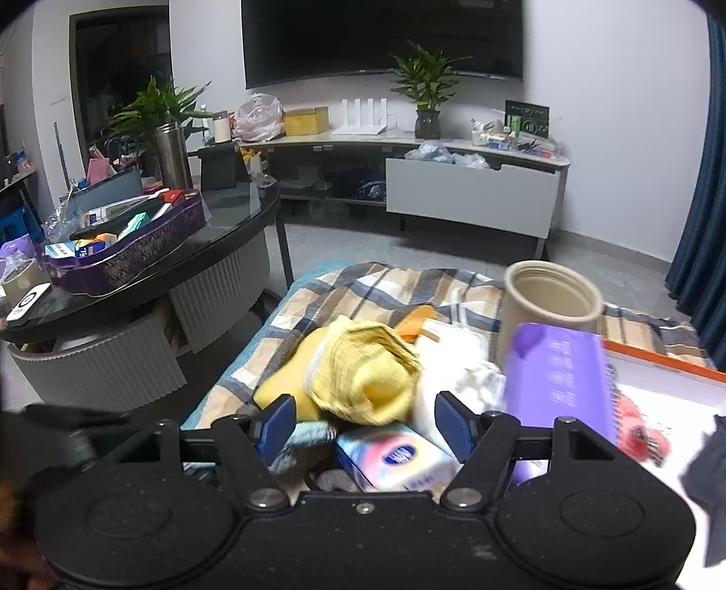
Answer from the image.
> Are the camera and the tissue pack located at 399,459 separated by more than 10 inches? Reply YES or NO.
NO
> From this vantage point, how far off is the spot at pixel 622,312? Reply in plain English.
Close to 15 inches.
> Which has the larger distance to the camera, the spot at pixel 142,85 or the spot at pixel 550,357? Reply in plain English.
It's the spot at pixel 142,85.
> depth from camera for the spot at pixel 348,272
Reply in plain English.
Roughly 18 inches from the viewpoint.
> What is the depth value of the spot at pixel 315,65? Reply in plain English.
Around 53 inches.
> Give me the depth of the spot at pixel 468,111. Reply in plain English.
About 51 inches.
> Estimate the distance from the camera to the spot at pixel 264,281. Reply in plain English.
30 inches from the camera.
